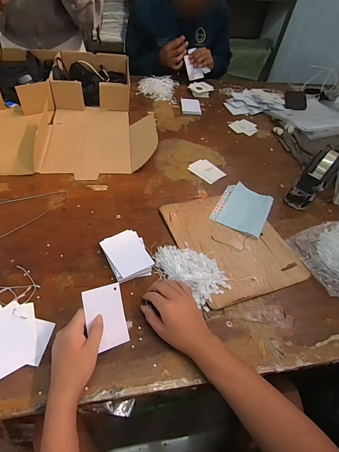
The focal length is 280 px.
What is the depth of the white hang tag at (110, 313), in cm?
45.6
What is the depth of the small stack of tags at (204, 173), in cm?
81.1
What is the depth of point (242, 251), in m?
0.633
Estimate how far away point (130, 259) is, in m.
0.561
